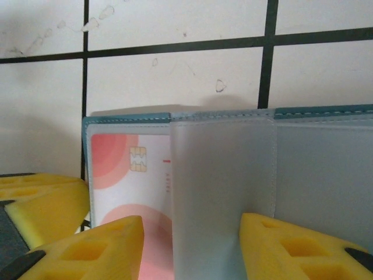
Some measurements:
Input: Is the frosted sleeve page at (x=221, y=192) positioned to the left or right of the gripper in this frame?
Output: right
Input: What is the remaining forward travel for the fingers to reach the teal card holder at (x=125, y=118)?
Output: approximately 3.7 cm
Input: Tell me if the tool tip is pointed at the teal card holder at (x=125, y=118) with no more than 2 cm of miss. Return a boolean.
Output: false
